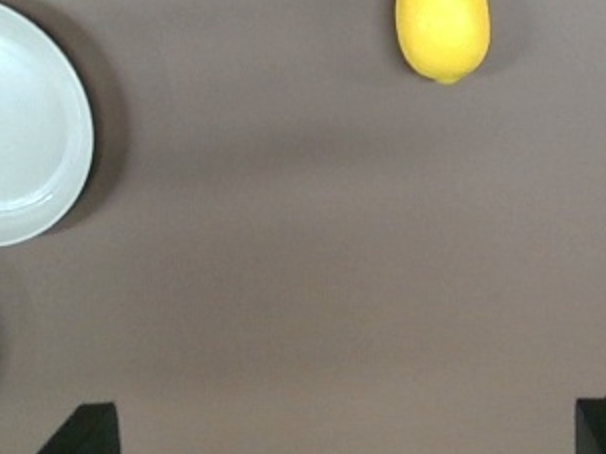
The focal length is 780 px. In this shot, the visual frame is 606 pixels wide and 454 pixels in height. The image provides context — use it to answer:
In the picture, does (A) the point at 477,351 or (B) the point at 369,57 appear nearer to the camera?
(B) the point at 369,57

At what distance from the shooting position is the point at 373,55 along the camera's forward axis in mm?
558

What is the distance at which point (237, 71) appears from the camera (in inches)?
22.83

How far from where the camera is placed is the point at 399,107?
0.57 m

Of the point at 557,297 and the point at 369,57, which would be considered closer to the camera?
the point at 369,57

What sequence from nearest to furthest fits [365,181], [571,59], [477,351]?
[571,59], [365,181], [477,351]

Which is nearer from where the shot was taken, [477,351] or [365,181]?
[365,181]

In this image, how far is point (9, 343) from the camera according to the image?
2.325ft

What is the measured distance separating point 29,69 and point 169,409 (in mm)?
310

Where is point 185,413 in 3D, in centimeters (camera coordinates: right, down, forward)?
(-9.9, 15.8, 70.9)

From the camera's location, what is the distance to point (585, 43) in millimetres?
527

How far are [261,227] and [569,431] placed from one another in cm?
31.1

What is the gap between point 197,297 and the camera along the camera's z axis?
2.171ft

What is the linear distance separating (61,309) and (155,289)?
85 millimetres

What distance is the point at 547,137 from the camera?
1.835ft

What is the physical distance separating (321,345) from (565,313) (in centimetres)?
20.1

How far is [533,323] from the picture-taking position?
62.1cm

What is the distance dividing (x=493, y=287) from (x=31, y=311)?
0.39 m

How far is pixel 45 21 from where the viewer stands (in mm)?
590

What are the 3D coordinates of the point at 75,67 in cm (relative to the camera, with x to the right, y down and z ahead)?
(-17.1, -12.2, 60.0)

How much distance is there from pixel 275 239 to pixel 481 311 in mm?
175

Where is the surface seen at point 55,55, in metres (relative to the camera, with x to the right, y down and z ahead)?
(-0.182, -0.128, 0.585)

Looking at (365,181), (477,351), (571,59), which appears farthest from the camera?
(477,351)
